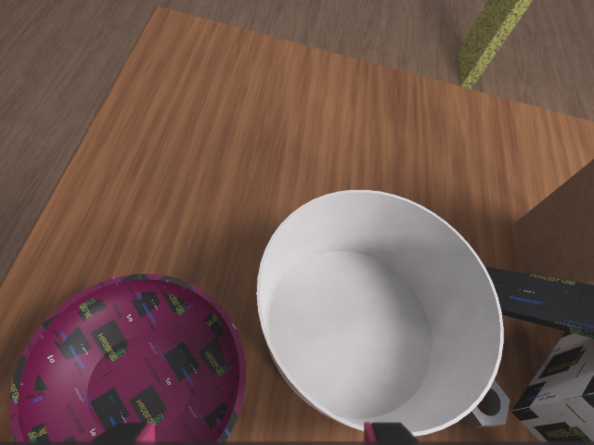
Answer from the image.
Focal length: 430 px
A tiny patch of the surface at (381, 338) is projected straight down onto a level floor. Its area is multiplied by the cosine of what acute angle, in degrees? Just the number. 0
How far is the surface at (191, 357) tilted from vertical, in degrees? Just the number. 67
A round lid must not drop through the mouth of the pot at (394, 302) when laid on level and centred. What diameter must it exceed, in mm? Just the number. 162
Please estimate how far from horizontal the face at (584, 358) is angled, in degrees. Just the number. 90
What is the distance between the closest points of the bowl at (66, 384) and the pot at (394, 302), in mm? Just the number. 15
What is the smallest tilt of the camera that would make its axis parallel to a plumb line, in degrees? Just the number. 32
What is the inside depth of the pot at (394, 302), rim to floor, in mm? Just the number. 69
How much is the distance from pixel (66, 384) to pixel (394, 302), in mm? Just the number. 245
